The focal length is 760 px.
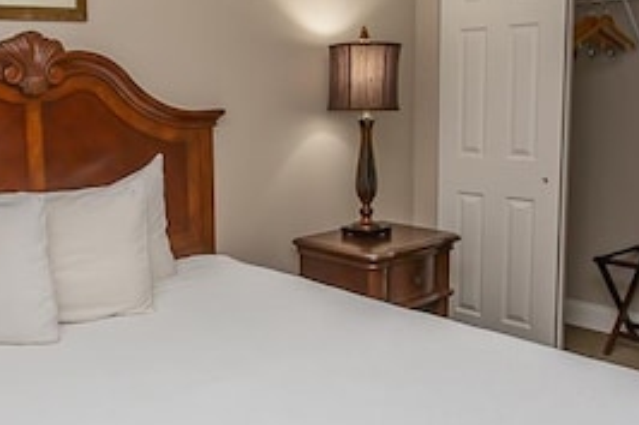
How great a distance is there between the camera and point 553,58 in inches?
138

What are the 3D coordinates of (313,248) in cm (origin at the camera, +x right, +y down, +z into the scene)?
(-4, 15, 323)

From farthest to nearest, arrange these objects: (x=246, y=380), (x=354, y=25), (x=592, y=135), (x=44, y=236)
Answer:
(x=592, y=135) > (x=354, y=25) > (x=44, y=236) > (x=246, y=380)

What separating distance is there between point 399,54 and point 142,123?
1432 mm

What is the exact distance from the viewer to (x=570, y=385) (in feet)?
5.92

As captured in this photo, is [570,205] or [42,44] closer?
[42,44]

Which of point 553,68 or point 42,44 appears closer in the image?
point 42,44

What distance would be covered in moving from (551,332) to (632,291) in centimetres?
53

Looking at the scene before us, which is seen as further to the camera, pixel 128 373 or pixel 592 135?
pixel 592 135

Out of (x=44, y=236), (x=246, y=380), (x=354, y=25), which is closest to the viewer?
(x=246, y=380)

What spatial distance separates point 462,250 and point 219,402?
2.52m

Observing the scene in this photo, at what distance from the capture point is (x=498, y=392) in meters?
1.74

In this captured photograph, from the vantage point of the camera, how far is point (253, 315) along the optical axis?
7.33 ft

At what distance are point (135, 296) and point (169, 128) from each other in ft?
2.75

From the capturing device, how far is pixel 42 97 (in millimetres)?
2410

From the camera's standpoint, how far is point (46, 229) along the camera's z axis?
2.18 meters

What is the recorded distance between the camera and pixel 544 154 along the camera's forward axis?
3.59 m

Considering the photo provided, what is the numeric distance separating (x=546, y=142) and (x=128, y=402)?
2.52 m

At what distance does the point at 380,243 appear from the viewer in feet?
10.6

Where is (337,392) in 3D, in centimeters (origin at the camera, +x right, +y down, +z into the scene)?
(3, 39, 170)

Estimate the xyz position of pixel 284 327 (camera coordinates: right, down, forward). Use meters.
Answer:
(-0.11, 0.32, 2.13)

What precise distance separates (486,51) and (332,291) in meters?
1.72

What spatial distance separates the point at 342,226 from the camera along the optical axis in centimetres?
367
